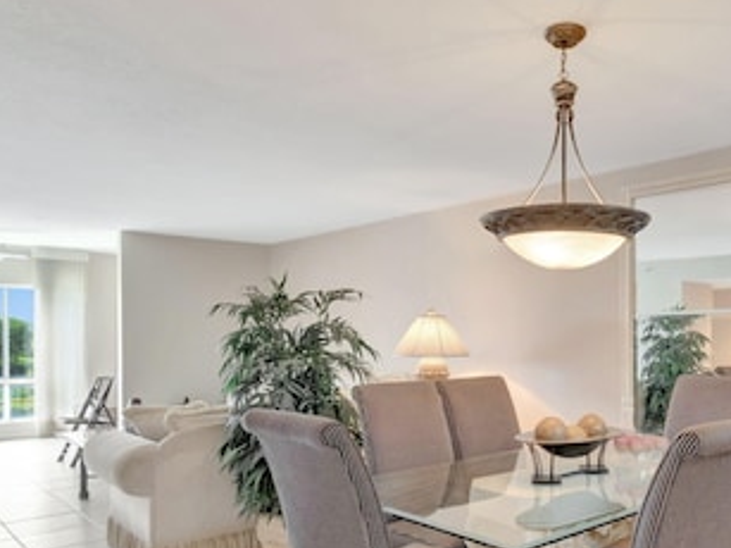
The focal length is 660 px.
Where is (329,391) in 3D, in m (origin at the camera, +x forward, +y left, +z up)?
(3.61, 0.16, -0.64)

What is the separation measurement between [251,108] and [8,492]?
167 inches

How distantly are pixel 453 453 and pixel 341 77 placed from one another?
181cm

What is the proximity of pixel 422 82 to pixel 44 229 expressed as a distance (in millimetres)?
5761

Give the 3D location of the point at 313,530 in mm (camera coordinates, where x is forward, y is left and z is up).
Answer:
(1884, 138, -732)

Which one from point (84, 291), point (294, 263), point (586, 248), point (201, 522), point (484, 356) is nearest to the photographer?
point (586, 248)

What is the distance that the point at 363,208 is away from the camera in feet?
19.6

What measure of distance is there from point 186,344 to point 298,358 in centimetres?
488

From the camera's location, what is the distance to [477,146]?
155 inches

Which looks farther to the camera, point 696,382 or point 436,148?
point 436,148

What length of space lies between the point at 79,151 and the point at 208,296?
3.93 m

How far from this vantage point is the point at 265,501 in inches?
137

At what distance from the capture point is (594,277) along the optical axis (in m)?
4.43

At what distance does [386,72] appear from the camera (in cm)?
293

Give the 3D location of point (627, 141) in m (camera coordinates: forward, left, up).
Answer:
(3.71, -1.54, 0.78)

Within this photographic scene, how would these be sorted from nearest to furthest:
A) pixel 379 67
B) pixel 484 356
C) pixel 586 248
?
pixel 586 248 → pixel 379 67 → pixel 484 356

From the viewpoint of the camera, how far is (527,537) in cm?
179

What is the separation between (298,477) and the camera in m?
1.88

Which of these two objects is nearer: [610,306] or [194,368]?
[610,306]

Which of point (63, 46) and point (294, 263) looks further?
point (294, 263)

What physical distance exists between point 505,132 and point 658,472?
8.32 ft

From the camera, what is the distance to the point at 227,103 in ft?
11.4

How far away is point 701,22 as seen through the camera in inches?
88.3
